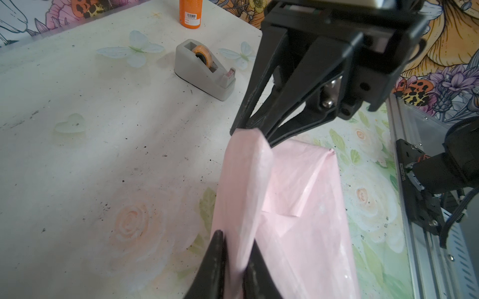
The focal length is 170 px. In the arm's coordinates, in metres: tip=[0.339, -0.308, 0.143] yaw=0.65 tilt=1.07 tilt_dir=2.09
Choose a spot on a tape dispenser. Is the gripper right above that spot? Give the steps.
Tape dispenser: pixel (198, 67)
Where the gripper would land: (232, 241)
Offset right in the image ≈ -0.040 m
Offset up in the image ≈ 0.266 m
Image right, in the arm's axes = (cos(yaw), sin(yaw)) = (cos(0.65), sin(0.65)) = (0.796, 0.605)
Image up, in the arm's axes = (-sin(yaw), cos(yaw)) = (-0.605, 0.796)
Move = offset right × image right + offset up × image up = -0.040 × (0.796, 0.605) + 0.266 × (-0.605, 0.796) = (-0.193, 0.188) m
New position = tip + move = (0.339, -0.308) + (-0.193, 0.188) = (0.146, -0.120) m
Distance to move = √((-0.193)² + 0.188²) = 0.269 m
Lined up (within 0.02 m)? 0.269 ≥ 0.02, so no
